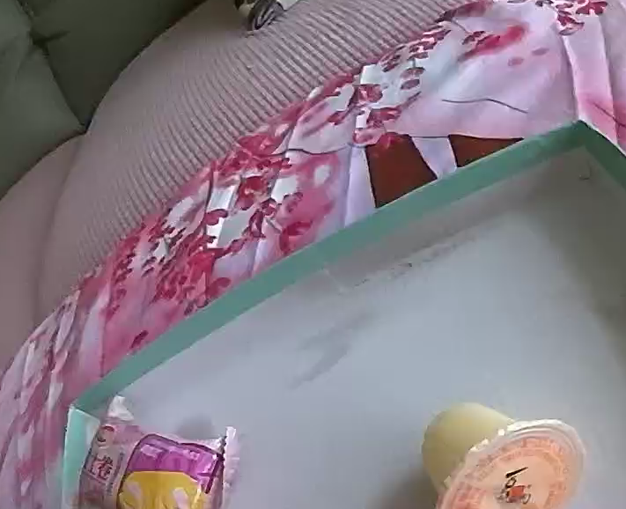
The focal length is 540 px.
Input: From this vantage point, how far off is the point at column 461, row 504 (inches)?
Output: 4.8 inches.
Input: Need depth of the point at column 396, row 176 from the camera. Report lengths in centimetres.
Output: 27.7 centimetres.
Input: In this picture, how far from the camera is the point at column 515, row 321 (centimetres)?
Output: 18.5 centimetres.
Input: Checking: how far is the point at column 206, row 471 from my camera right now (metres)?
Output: 0.195 metres.
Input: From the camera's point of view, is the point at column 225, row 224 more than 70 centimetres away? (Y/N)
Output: N.
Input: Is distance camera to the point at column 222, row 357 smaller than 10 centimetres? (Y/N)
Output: N.
